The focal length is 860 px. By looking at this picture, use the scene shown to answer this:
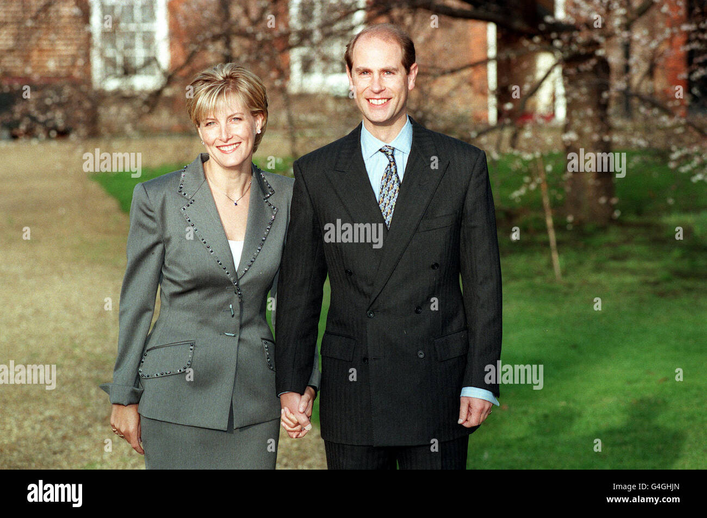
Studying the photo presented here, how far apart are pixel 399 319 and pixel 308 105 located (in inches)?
501

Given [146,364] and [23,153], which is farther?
[23,153]

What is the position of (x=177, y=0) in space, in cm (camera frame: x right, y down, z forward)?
(-337, -496, 1645)

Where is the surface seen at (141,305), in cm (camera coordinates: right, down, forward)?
(-82, 18, 333)

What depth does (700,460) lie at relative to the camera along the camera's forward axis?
6258 mm

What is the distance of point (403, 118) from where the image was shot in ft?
10.9

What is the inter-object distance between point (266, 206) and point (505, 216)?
13.9 m

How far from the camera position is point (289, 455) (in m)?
6.72

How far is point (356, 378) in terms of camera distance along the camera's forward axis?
3.31 metres

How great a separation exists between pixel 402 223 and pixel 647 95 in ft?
38.3

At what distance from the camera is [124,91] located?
15609 millimetres

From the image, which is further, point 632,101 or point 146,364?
point 632,101

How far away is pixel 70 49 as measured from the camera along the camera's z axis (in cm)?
2178

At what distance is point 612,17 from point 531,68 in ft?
29.8

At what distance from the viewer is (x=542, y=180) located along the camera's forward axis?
1314 cm

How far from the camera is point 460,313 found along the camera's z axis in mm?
3275

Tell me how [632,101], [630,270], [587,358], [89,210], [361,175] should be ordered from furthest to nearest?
[89,210] > [632,101] > [630,270] > [587,358] > [361,175]

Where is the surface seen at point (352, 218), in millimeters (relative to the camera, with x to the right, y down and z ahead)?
(-5, -151, 3230)

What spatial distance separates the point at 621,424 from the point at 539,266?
6752mm

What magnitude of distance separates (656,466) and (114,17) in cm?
1238

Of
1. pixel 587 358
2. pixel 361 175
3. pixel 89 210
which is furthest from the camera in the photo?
pixel 89 210

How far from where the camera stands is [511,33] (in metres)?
15.7
